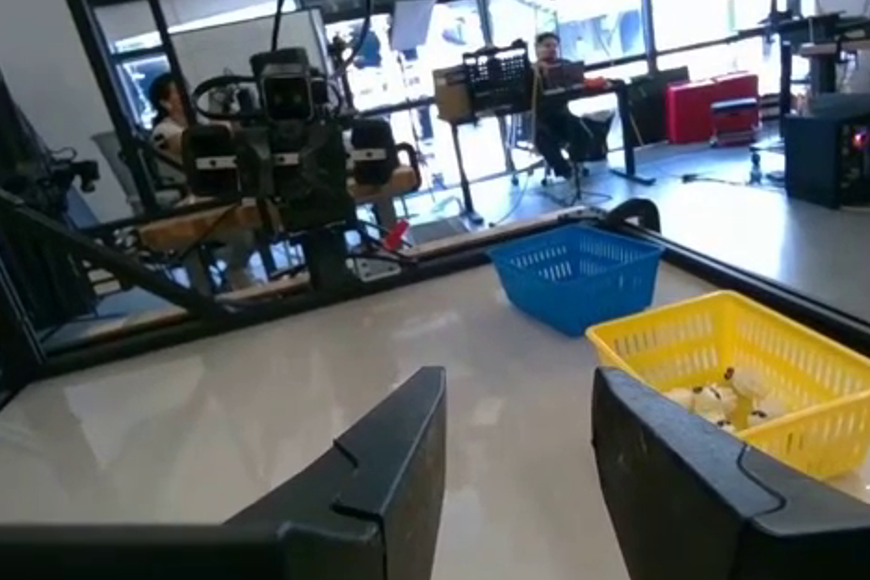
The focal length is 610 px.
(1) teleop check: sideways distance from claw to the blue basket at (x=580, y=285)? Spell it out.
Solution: three inches right
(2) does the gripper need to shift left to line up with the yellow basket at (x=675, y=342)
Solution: no
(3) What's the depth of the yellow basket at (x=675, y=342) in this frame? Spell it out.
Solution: seventeen inches
